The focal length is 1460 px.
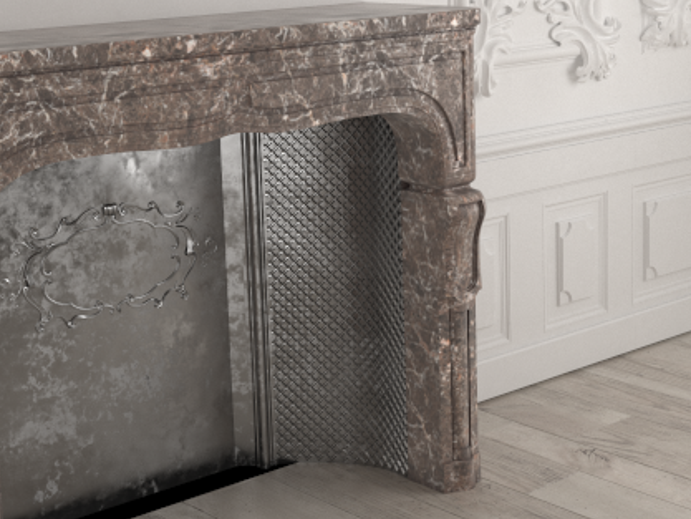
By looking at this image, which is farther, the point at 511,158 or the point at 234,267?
the point at 511,158

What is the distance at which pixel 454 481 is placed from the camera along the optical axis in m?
3.83

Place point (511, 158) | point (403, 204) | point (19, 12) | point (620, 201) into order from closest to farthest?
1. point (19, 12)
2. point (403, 204)
3. point (511, 158)
4. point (620, 201)

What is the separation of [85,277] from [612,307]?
6.31 feet

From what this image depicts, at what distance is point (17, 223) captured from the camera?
11.6 feet

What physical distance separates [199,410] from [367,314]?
52 cm

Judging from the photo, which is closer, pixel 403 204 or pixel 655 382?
pixel 403 204

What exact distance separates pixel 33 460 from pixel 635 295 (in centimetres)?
217

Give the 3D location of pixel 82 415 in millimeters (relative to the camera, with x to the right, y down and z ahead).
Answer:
(-659, 387, 3734)

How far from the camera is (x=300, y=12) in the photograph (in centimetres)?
363

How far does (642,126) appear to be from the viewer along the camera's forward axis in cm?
477

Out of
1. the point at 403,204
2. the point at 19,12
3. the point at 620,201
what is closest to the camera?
the point at 19,12

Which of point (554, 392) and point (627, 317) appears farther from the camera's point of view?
point (627, 317)

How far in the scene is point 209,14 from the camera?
3650 mm

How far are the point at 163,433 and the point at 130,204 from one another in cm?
62

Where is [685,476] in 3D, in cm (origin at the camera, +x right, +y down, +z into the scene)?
(89, 57, 387)

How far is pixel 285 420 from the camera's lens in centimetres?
405

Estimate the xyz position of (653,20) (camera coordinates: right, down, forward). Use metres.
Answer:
(1.01, -0.78, 4.73)

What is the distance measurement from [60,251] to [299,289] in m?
0.67

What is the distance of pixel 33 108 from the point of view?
287 centimetres

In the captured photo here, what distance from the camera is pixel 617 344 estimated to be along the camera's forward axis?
486 cm

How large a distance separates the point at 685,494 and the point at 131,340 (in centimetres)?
146

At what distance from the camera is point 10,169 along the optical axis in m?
2.86
